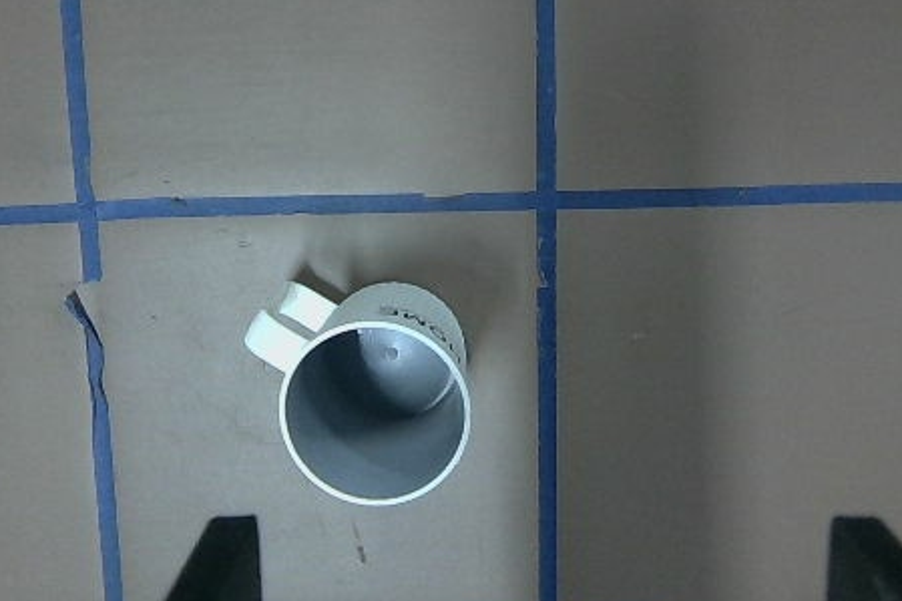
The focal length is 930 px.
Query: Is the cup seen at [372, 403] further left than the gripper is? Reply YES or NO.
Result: YES
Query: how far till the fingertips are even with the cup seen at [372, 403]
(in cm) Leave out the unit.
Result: 33
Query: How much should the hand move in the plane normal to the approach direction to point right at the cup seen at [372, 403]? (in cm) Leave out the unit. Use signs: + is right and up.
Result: (-6, -9)
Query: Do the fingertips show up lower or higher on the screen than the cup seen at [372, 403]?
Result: lower
